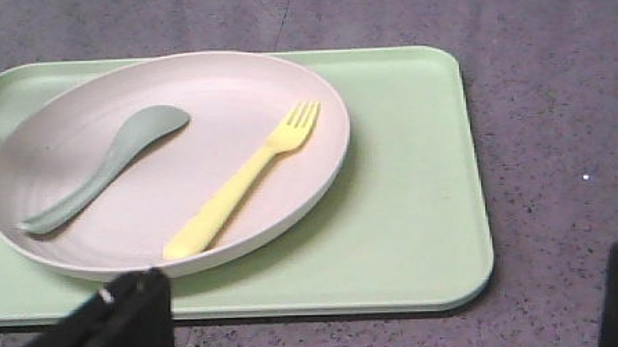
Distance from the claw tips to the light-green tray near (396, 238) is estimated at 27.8 cm.
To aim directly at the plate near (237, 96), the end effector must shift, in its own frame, down.
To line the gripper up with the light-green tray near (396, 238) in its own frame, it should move 1.1 cm to the right and 12.6 cm down.
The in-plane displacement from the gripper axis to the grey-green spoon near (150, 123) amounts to 15.8 cm to the left and 9.2 cm down.
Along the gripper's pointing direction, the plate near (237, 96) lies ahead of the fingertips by 39.7 cm.
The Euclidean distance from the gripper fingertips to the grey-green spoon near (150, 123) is 39.2 cm.
